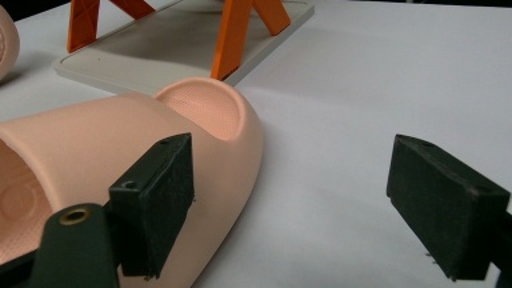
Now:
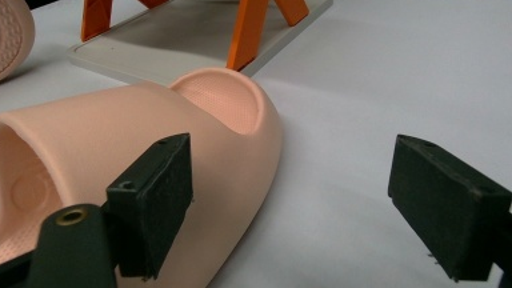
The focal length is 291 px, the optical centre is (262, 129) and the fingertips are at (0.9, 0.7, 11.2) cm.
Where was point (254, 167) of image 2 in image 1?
[236, 171]
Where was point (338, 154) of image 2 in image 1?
[320, 157]
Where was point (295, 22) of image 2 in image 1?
[277, 31]
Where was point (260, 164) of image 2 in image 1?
[242, 168]
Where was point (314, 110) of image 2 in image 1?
[295, 116]
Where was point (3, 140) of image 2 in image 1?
out of view
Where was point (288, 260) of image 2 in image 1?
[271, 259]
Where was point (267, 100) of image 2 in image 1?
[249, 108]
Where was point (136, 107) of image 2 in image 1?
[122, 116]
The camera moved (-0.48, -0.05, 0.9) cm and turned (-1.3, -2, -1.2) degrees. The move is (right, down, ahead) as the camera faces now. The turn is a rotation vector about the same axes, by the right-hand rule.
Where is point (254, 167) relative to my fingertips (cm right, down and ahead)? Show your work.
Same point in image 1: (236, 171)
Lens distortion: small
With the camera's turn undone = (236, 171) rotated by (1.3, 2, 1.2) degrees = (245, 164)
Disparity in x = 245 - 254 = -9 px, too small to triangulate
Depth by eye: about 14.5 cm
Right of the camera = (x - centre x) * depth / focal length = (254 - 262) * 14.5 / 291 = -0.4 cm
Down from the camera = (y - centre y) * depth / focal length = (167 - 129) * 14.5 / 291 = 1.9 cm
Offset = (right, down, depth) - fingertips = (-0.4, 1.9, 14.5) - (0.9, 0.7, 11.2) = (-1.3, 1.2, 3.3) cm
If I closed now, would that point be between the fingertips? no
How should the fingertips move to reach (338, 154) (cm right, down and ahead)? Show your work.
Same point in image 1: (320, 157)
Lens distortion: small
With the camera's turn undone = (320, 157) rotated by (1.3, 2, 1.2) degrees = (330, 152)
Disparity in x = 330 - 338 = -8 px, too small to triangulate
Depth by eye: about 18.4 cm
Right of the camera = (x - centre x) * depth / focal length = (338 - 262) * 18.4 / 291 = 4.8 cm
Down from the camera = (y - centre y) * depth / focal length = (154 - 129) * 18.4 / 291 = 1.6 cm
Offset = (right, down, depth) - fingertips = (4.8, 1.6, 18.4) - (0.9, 0.7, 11.2) = (3.9, 0.9, 7.2) cm
If I closed now, would that point be between the fingertips? no
